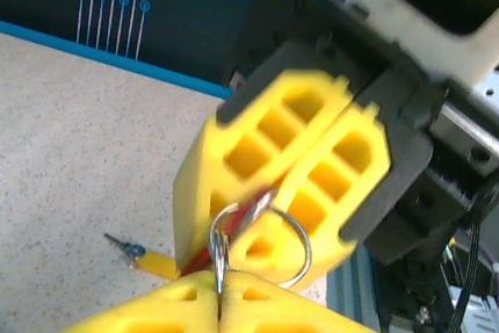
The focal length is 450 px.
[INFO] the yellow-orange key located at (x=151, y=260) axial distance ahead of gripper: 22.2 centimeters
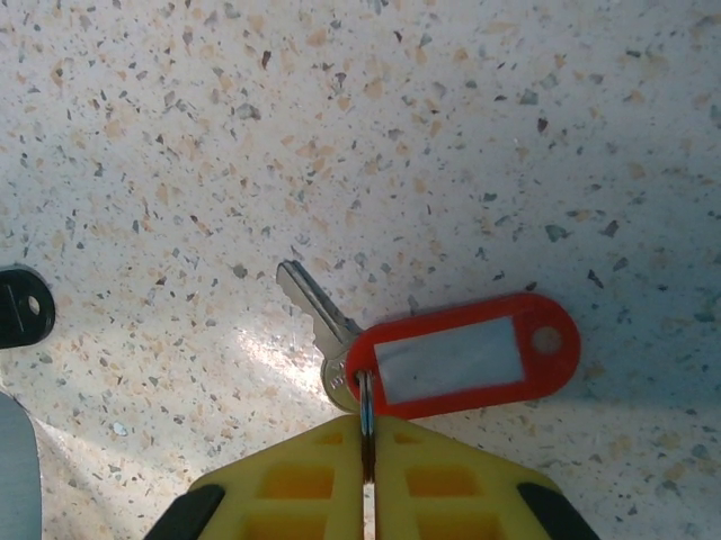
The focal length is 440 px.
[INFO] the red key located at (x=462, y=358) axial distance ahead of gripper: 1.0 centimeters
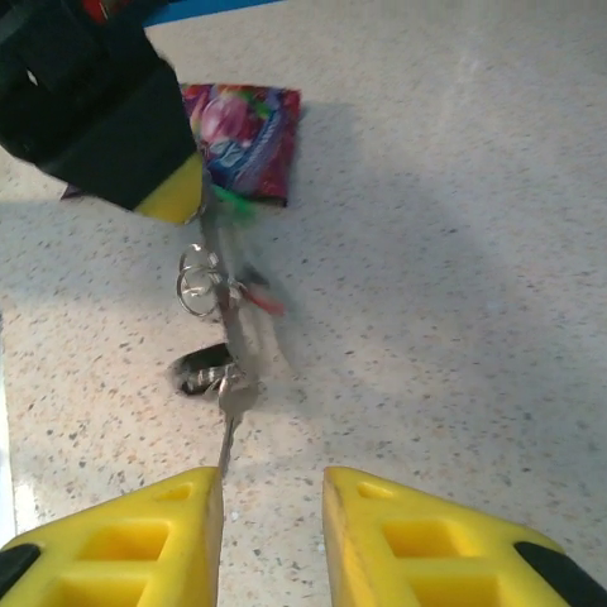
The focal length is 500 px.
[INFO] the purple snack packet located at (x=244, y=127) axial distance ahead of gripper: 32.3 centimeters
